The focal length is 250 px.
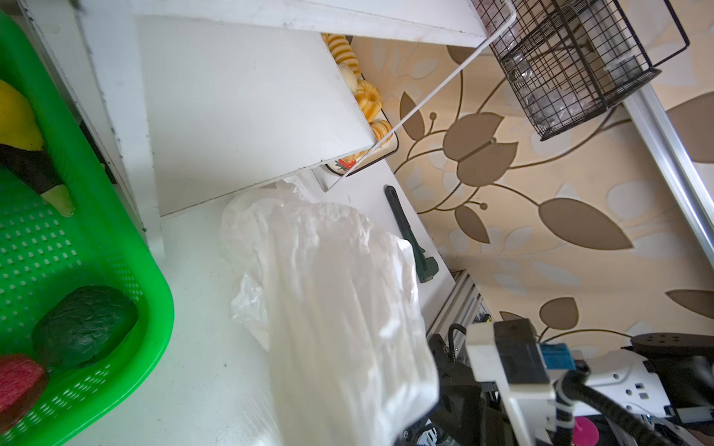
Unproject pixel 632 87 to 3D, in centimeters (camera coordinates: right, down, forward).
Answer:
(33.4, -15.4, 30.1)

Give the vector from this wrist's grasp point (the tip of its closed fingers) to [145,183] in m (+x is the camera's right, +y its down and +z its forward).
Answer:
(-0.114, -0.071, 0.040)

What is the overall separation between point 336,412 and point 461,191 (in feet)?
2.036

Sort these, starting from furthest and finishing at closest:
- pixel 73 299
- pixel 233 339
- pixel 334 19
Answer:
1. pixel 233 339
2. pixel 73 299
3. pixel 334 19

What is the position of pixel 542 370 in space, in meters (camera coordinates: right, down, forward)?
(0.120, 0.089, 0.160)

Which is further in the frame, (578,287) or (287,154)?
(578,287)

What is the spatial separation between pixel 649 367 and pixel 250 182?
20.58 inches

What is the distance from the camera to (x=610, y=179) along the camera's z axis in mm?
432

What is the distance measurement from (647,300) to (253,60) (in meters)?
0.756

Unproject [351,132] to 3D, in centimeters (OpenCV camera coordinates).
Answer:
(-0.6, -11.7, 34.4)

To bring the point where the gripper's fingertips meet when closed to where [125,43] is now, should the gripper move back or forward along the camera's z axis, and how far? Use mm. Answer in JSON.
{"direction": "back", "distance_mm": 24}

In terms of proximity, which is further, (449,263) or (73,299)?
(449,263)

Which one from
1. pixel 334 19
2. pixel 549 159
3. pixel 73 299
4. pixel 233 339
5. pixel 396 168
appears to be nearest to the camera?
pixel 334 19

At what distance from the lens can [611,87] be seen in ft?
1.202

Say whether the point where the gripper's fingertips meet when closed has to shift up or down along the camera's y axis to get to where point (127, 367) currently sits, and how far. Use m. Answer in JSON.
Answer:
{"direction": "down", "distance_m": 0.062}

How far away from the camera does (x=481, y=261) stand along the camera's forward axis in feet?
2.144

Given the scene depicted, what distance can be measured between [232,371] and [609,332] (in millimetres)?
731

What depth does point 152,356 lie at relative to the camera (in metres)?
0.215

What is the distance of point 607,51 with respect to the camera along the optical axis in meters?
0.354

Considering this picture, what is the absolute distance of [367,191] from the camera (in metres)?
0.562

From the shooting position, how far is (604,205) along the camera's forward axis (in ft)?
1.479

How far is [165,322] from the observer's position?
0.746 ft

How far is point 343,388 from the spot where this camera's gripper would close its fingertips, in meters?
0.023

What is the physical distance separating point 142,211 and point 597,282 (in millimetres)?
728

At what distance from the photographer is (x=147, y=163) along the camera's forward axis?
121 mm

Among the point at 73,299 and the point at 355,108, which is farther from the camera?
the point at 355,108

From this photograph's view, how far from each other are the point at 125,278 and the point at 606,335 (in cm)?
83.9
